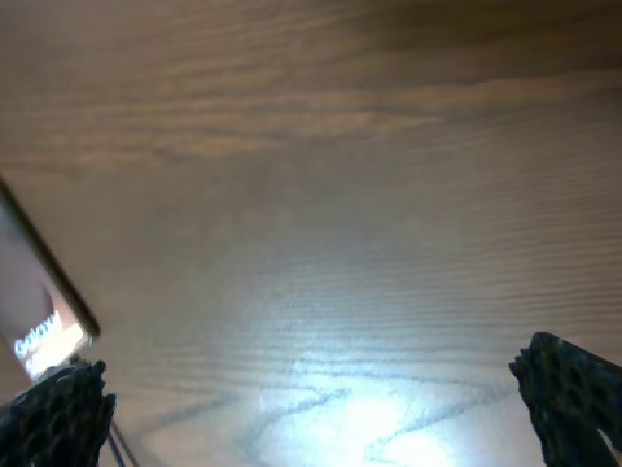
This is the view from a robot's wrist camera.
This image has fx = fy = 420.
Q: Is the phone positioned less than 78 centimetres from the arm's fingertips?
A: yes
